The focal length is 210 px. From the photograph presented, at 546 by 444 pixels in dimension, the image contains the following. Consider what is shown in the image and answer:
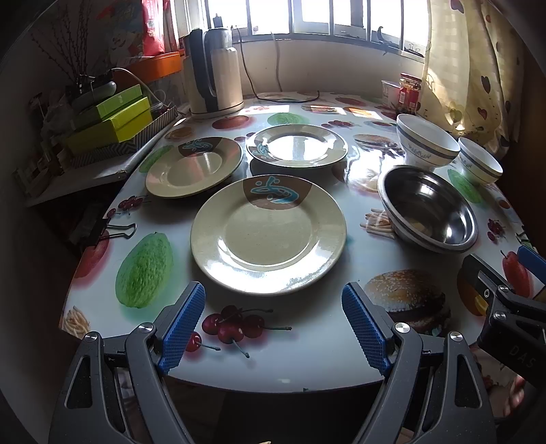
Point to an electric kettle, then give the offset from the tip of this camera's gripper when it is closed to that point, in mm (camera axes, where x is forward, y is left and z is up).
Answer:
(213, 73), offset (242, 132, 392)

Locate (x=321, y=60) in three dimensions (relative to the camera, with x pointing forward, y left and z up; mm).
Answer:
(542, -176, 586)

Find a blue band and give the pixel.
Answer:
(426, 142)

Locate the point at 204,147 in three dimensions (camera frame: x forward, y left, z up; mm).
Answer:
(312, 109, 134)

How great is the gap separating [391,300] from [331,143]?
9.58 inches

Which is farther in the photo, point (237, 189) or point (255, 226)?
point (237, 189)

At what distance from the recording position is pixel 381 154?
30.1 centimetres

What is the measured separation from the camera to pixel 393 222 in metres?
0.169

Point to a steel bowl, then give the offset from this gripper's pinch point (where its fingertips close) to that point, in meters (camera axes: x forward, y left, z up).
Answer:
[428,208], offset (0.074, -0.193, 0.059)

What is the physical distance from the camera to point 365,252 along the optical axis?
0.183 m

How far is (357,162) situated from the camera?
0.283 metres

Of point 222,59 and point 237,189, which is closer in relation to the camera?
point 237,189

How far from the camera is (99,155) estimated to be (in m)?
0.391

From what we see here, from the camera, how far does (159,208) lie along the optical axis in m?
0.245

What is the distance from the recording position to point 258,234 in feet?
0.664

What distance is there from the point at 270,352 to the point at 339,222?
13.0 centimetres

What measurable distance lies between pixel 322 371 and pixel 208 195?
22.6cm

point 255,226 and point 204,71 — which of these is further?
point 204,71

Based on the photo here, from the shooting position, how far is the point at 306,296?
0.160 meters

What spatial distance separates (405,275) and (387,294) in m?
0.030
